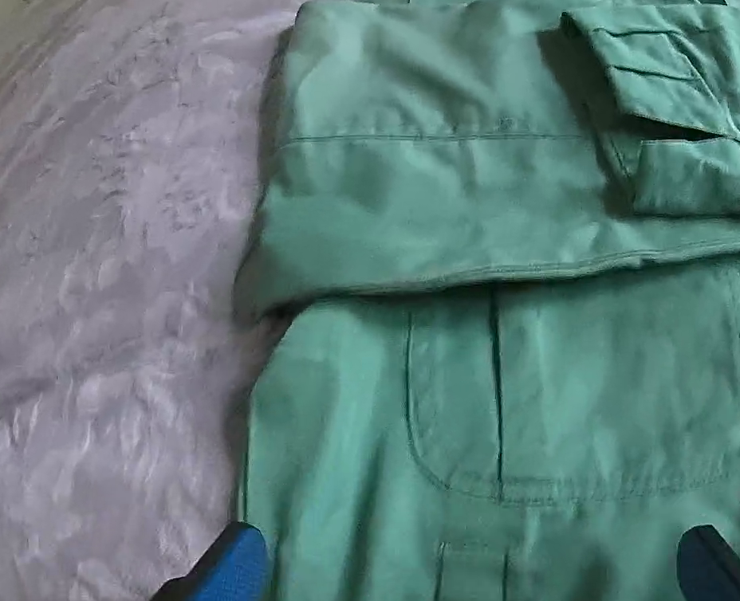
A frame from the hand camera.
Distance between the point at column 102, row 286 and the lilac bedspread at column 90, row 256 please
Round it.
Around 3 centimeters.
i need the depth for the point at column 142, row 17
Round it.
38 centimeters or so.
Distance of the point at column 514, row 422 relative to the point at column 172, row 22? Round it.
I get 41 centimeters.
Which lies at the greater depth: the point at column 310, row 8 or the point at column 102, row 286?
The point at column 310, row 8 is the more distant one.
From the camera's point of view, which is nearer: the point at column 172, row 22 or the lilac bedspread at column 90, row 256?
The lilac bedspread at column 90, row 256 is the nearer one.
